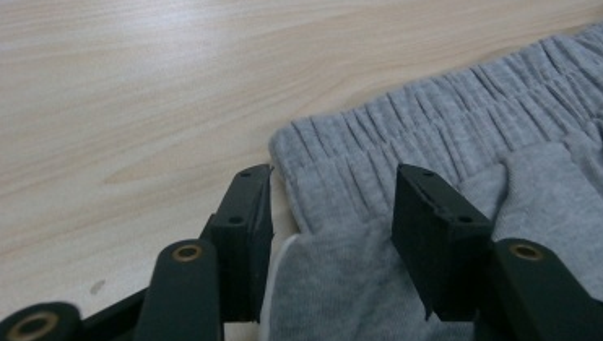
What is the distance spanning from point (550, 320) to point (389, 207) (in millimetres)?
55

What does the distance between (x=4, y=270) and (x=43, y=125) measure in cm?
5.5

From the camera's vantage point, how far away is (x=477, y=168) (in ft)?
0.371

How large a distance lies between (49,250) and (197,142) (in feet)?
0.205

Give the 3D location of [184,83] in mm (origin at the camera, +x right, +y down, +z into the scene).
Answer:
(-51, -38, 153)

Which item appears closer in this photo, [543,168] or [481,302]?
[481,302]

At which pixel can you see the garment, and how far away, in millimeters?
[449,135], 119 millimeters

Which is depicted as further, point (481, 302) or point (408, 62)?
point (408, 62)

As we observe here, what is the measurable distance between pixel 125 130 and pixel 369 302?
4.44 inches

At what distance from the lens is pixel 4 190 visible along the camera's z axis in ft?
0.416

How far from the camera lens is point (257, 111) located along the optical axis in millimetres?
150

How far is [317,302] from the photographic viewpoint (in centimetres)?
8.8

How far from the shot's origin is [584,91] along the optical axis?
0.461 ft

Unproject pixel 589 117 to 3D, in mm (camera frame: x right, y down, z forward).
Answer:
(109, -20, 131)

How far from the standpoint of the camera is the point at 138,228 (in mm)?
126

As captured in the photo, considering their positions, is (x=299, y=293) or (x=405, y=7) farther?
(x=405, y=7)

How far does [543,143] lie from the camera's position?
12.0 cm

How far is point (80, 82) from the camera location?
0.148 meters
